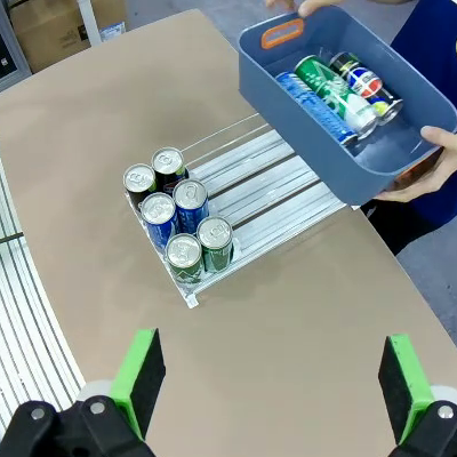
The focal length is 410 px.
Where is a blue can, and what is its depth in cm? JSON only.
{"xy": [191, 194], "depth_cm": 61.0}
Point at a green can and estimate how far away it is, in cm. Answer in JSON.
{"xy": [351, 107], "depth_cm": 54.8}
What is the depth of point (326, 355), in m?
0.67
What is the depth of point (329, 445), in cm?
61.1
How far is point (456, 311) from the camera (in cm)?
169.5
